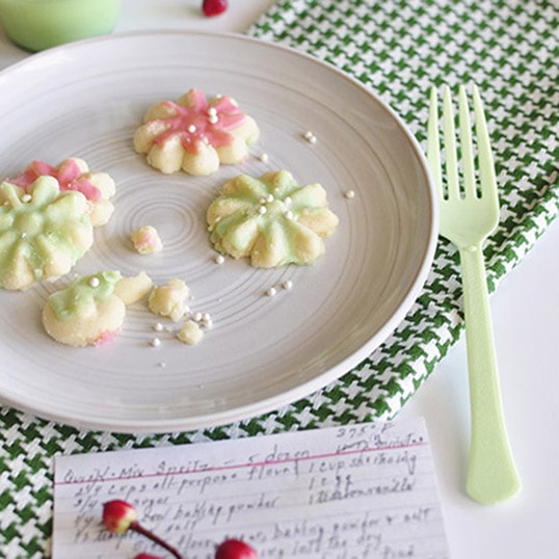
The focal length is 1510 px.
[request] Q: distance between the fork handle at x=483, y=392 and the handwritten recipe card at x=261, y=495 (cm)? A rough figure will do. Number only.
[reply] 9
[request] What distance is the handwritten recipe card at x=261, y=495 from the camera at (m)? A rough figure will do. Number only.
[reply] 0.50
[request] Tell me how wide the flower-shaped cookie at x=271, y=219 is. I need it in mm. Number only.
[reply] 49
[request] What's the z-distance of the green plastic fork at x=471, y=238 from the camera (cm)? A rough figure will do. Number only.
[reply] 57
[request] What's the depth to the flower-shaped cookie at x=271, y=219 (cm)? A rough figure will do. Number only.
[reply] 56
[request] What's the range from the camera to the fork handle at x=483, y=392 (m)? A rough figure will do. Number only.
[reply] 0.52
